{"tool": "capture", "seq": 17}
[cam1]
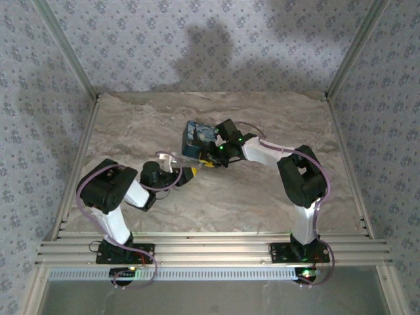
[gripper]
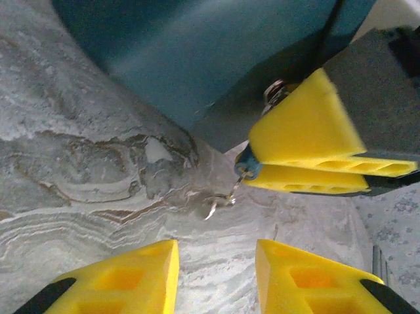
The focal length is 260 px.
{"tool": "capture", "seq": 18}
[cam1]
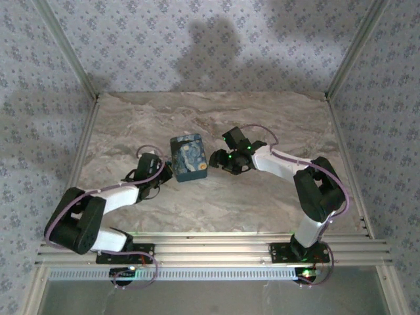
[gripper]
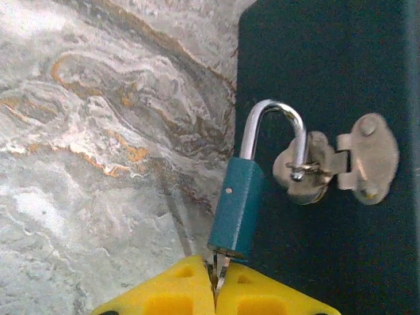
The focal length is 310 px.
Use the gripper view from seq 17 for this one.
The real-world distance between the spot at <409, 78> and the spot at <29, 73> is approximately 0.160 m.
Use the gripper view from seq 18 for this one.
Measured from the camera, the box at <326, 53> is 0.093 m away.
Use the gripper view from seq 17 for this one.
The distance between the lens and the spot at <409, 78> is 0.090 m.
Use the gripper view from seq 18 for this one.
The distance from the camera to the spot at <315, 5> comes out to 0.099 m.
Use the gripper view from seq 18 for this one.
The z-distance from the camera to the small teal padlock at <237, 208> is 0.079 m.
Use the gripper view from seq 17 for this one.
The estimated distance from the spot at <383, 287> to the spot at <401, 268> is 0.768 m.
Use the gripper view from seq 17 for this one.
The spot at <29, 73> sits 0.121 m from the camera.
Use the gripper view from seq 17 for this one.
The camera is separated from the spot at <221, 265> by 0.171 m.
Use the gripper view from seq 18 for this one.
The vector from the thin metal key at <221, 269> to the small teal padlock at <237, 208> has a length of 0.018 m.
